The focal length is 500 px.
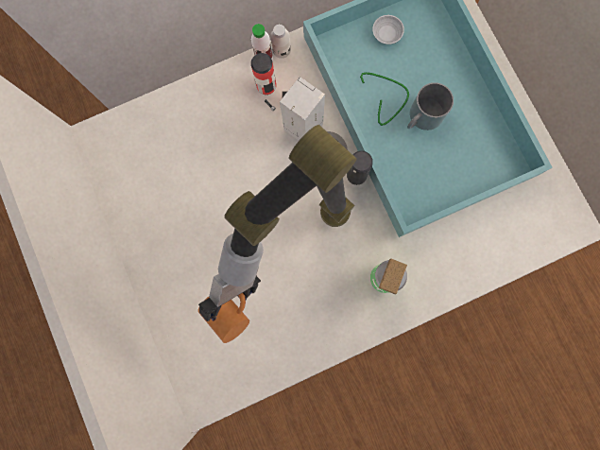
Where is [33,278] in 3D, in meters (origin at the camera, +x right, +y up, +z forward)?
(-0.451, -0.090, 0.857)

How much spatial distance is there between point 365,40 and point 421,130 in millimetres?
293

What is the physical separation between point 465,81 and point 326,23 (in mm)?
399

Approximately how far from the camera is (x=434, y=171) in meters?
1.285

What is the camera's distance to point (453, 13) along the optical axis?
1326 mm

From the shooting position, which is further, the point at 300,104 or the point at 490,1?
the point at 490,1

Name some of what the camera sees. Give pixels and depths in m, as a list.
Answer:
- bottle [261, 41]: 1.226 m
- can [264, 73]: 1.202 m
- bowl [388, 29]: 1.342 m
- box [392, 276]: 1.112 m

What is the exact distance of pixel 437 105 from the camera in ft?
4.288

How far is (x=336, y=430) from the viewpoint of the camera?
1.838 meters

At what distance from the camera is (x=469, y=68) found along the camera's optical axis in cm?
132.4

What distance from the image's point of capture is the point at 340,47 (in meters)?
1.342

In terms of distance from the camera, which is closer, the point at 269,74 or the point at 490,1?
the point at 269,74

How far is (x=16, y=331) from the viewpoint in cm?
192.3

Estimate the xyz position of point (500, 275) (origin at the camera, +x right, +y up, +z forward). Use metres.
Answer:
(0.503, -0.127, 1.244)

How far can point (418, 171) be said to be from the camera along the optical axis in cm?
128.6

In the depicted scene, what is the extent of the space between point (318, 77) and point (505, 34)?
2.465ft

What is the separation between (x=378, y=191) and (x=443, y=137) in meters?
0.228

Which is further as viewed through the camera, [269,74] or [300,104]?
[269,74]
